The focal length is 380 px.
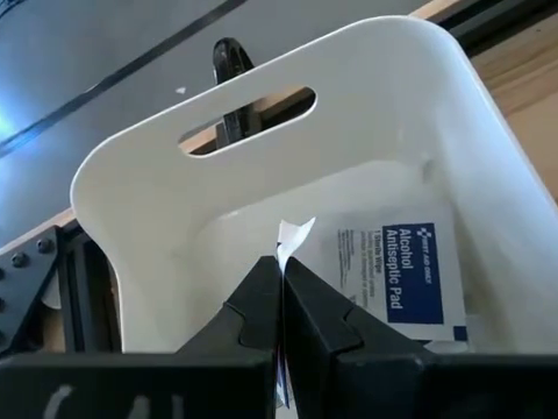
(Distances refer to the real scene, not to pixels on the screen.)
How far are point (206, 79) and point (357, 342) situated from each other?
1557 millimetres

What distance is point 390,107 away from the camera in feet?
0.496

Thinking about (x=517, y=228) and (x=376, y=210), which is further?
(x=376, y=210)

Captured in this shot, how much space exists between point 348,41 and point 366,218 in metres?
0.082

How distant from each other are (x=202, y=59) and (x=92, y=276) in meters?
1.499

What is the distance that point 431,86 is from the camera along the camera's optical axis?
12.9 centimetres

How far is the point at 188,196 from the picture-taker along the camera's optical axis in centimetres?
17.8

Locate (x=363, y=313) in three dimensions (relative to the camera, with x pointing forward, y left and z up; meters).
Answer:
(0.073, -0.016, -0.020)

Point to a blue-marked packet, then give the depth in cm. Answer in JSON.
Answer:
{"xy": [410, 276], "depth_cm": 15.0}

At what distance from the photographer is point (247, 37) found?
4.905 ft

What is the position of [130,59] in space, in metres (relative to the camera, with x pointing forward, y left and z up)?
(1.675, 0.680, 0.685)

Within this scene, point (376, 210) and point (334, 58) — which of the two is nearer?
point (334, 58)

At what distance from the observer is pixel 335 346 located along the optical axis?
0.202 feet

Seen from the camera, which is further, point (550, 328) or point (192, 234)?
point (192, 234)

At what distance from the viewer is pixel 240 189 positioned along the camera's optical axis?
0.608 feet

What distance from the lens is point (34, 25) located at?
207.4 centimetres

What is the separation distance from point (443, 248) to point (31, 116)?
2.129 m

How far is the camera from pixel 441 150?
5.99 inches

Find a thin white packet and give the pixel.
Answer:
(297, 233)
